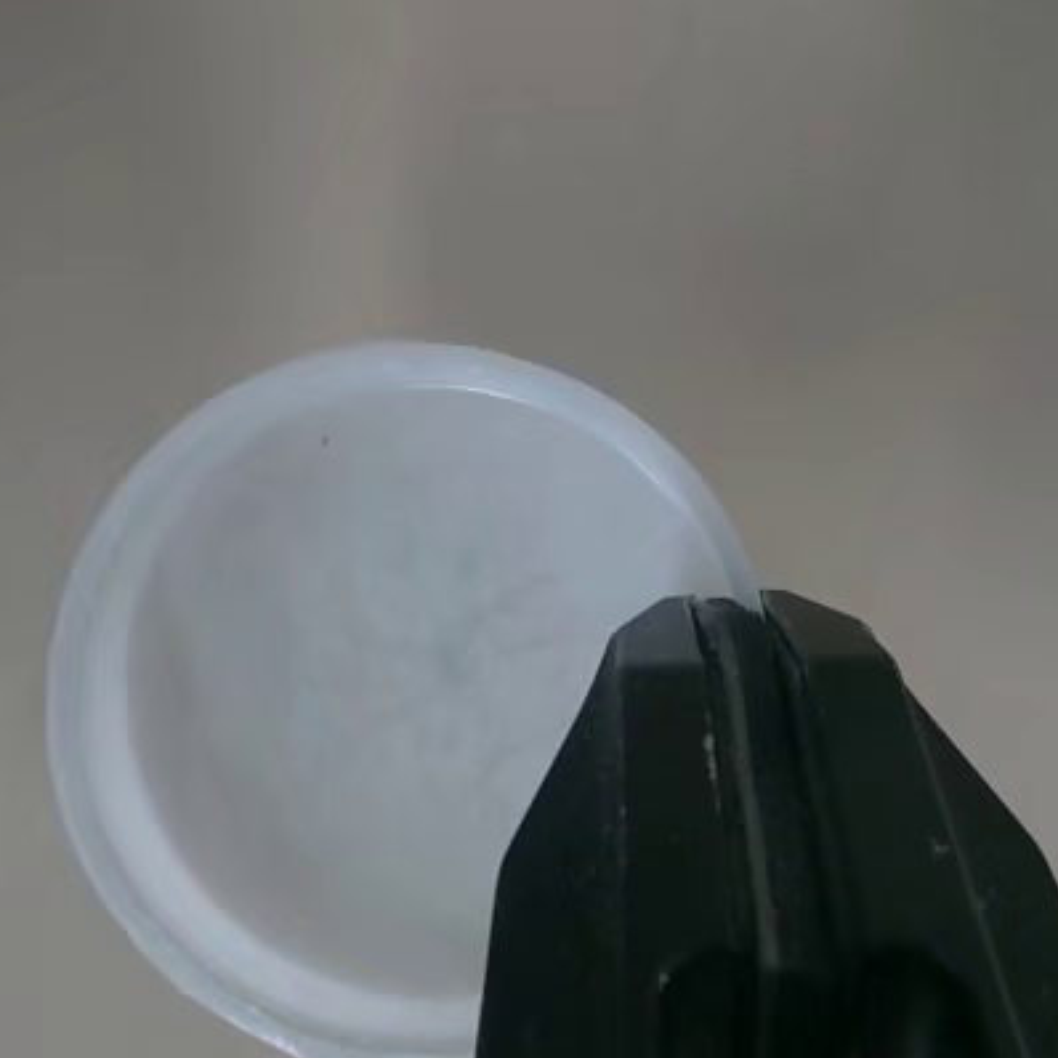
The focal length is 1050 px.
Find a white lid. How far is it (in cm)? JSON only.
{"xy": [346, 599], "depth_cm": 10.6}
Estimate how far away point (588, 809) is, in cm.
6.4
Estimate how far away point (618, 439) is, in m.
0.108
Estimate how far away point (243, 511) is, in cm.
10.3
